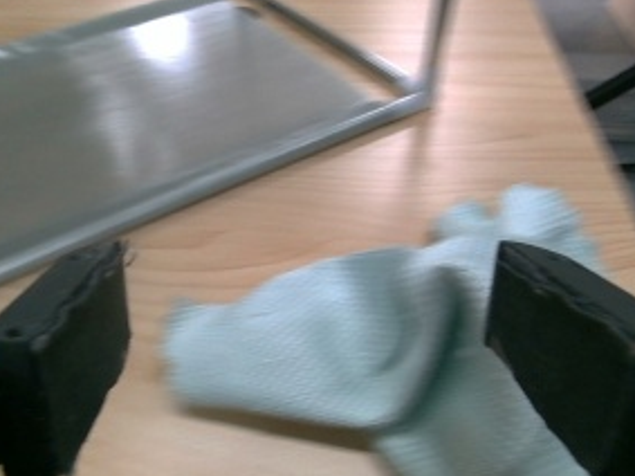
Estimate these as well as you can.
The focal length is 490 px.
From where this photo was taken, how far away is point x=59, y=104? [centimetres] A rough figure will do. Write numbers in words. Thirty-three centimetres.
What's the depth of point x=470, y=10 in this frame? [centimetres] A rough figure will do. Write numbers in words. Forty-two centimetres.
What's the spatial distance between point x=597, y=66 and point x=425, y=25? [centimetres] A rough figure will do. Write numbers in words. One hundred sixty centimetres.
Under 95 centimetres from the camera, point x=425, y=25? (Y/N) Y.
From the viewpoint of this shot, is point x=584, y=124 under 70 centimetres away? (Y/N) Y.
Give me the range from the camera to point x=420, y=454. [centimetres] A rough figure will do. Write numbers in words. Sixteen centimetres.
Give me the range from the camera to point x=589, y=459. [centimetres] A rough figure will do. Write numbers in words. Seven centimetres.
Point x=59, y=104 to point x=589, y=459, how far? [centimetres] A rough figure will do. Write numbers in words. Thirty-six centimetres.
